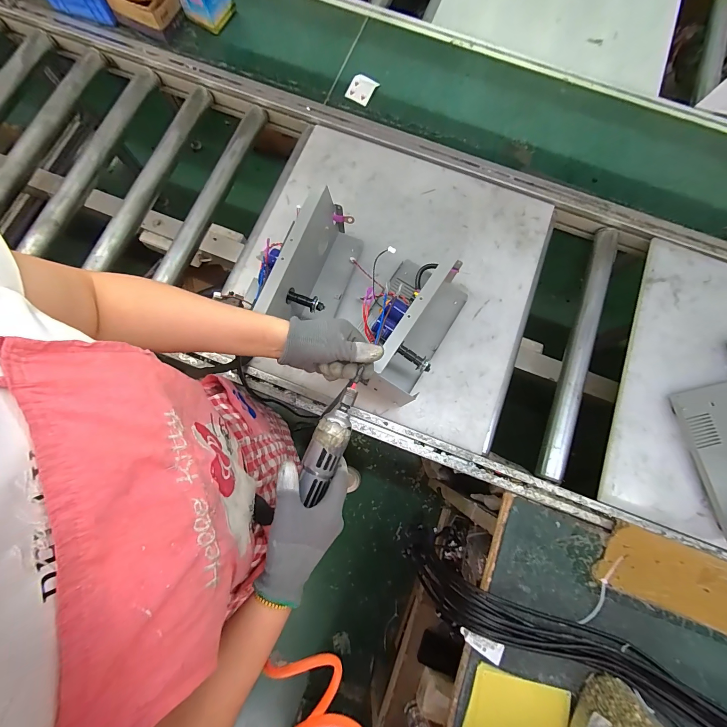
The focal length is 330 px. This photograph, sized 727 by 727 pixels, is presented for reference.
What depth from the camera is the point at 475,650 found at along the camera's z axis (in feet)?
1.844

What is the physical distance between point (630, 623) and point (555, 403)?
15.61 inches

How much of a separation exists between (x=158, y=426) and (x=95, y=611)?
0.368ft

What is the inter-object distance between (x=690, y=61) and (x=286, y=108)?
1.713 meters

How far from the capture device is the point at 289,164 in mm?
767

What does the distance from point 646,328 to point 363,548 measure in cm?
114.1

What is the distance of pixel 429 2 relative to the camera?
92.3 cm

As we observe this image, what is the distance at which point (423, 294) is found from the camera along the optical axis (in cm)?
49.9

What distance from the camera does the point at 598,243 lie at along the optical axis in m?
0.763

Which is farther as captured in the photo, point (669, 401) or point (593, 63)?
point (593, 63)

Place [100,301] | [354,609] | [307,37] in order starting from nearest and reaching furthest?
1. [100,301]
2. [307,37]
3. [354,609]

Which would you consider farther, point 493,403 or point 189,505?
point 493,403

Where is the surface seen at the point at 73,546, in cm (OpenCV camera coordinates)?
(-16.3, 10.3, 18.3)

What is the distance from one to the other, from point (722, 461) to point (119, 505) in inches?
36.56

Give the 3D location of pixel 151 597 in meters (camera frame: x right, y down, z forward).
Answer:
(-0.133, 0.147, 0.204)

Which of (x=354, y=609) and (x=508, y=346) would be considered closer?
(x=508, y=346)

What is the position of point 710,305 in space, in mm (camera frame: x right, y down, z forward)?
(740, -123, 694)

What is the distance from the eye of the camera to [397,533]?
126.8cm

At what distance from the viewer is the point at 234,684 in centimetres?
30.0

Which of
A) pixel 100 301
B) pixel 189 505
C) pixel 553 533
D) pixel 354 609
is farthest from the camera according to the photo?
pixel 354 609

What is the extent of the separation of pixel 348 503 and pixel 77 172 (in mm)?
1276

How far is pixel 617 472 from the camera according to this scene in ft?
2.039

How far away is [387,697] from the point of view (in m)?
0.927
